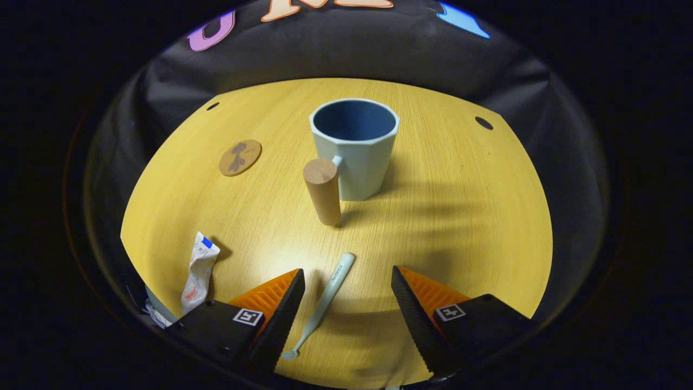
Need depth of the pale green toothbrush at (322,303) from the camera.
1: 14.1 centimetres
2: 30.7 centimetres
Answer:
1
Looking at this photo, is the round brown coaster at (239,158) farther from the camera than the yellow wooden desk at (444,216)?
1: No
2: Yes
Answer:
2
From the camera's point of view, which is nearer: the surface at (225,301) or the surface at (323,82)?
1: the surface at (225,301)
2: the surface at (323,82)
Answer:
1
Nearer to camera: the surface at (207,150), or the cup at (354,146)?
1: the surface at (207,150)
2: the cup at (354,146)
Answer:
2
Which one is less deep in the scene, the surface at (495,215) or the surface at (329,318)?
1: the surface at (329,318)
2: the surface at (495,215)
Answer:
1
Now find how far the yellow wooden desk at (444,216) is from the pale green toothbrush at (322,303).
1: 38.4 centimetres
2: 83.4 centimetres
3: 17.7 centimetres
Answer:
3
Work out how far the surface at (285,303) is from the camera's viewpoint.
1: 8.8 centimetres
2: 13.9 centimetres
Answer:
1
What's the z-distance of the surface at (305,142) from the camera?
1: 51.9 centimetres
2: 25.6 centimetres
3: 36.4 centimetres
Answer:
2
